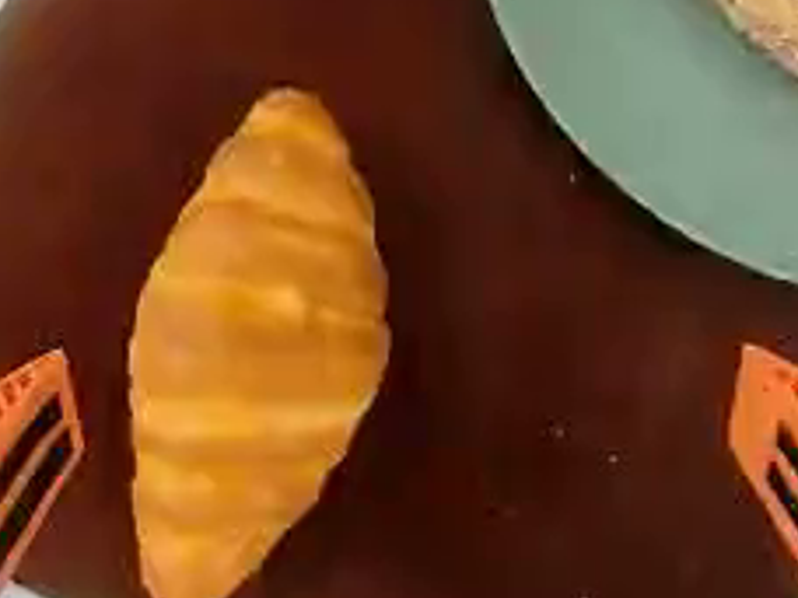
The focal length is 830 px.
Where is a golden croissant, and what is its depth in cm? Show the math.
Position in the image: (257, 344)
Endpoints: (259, 99), (259, 561)
Span in the image = 561 - 99 = 462 px
Physical span ~ 12.8 cm
Depth = focal length * physical span / span in the image = 830 * 12.8 / 462 = 23.0 cm
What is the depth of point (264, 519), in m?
0.223
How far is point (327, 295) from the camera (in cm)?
21.9
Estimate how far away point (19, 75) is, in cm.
26.6
